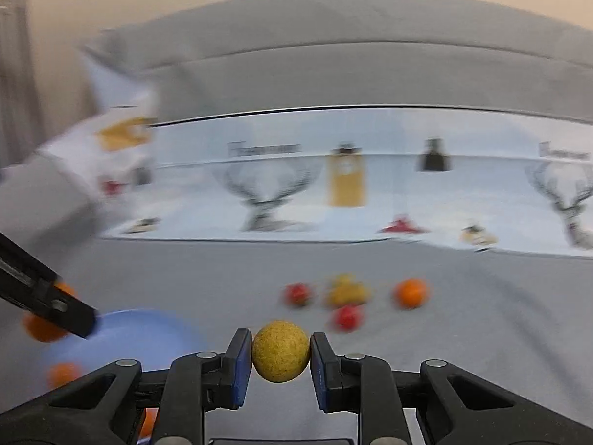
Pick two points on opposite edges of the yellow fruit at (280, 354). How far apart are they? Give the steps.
True size: about 2.2 cm
Edge pixels: (280, 320), (280, 383)
Size in pixels = 383 - 320 = 63 px
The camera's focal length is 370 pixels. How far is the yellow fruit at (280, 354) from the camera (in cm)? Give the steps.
Distance from the camera = focal length * true size / size in pixels = 370 * 2.2 / 63 = 12.9 cm
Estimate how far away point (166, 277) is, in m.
0.515
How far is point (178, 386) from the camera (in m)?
0.080
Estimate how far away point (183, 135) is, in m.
0.679
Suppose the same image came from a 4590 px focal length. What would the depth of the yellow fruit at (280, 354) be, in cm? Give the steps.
Distance from the camera = focal length * true size / size in pixels = 4590 * 2.2 / 63 = 160.3 cm
